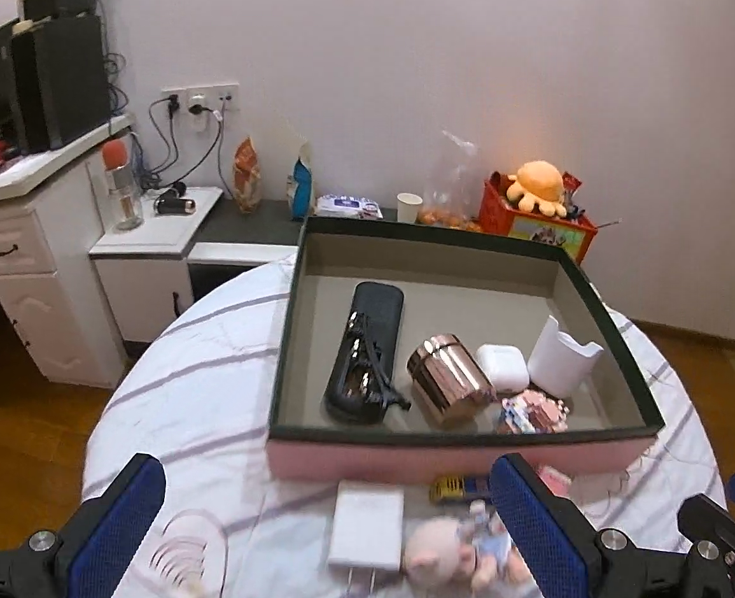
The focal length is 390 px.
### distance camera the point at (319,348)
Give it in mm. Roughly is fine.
311

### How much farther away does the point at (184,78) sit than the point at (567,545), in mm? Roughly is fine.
903

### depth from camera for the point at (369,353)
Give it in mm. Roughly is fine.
276

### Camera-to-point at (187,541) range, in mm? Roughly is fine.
177

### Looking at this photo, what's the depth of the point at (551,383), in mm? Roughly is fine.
285

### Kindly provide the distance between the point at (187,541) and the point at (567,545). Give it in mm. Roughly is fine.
206

